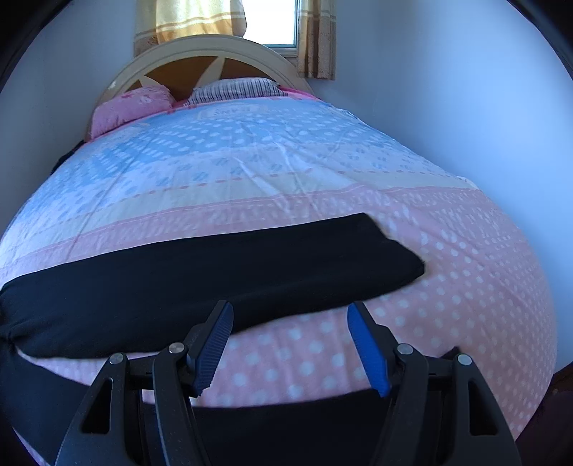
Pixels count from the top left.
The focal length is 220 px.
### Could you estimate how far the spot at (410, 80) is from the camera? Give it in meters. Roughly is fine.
1.04

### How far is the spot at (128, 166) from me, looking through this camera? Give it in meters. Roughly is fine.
0.44

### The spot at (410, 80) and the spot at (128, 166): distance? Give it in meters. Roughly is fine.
1.72

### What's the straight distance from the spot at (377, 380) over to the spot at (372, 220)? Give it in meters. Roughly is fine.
0.23

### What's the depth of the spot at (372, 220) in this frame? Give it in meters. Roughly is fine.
0.27

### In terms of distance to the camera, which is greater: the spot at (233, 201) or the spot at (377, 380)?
spot at (233, 201)

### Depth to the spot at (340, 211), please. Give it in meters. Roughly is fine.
0.29

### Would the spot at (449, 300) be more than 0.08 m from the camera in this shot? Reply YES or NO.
YES.

